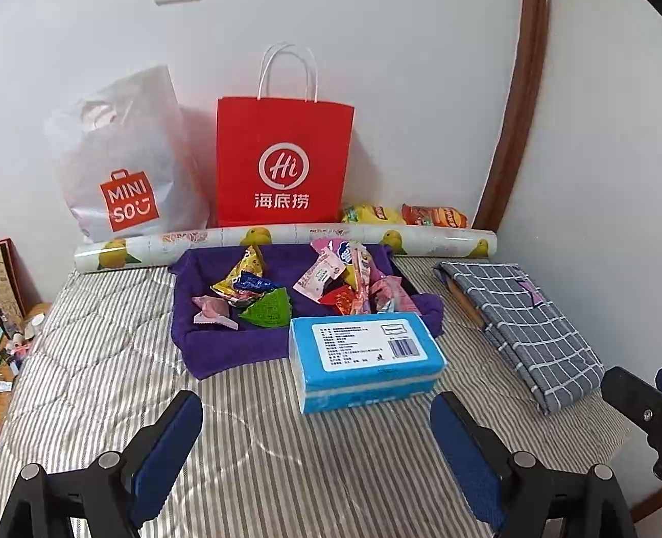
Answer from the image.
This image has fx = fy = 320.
How far is it from point (580, 360) over to point (499, 213)?
a. 19.8 inches
b. 77.5 inches
c. 39.2 inches
=> a. 19.8 inches
How far is it from point (77, 143) over to point (216, 87)?
a. 6.5 inches
b. 17.9 inches
c. 3.9 inches
d. 10.8 inches
=> d. 10.8 inches
How far is it from point (547, 407) over to point (258, 371)?
a. 67.6 inches
b. 14.9 inches
c. 24.7 inches
d. 40.8 inches
=> b. 14.9 inches
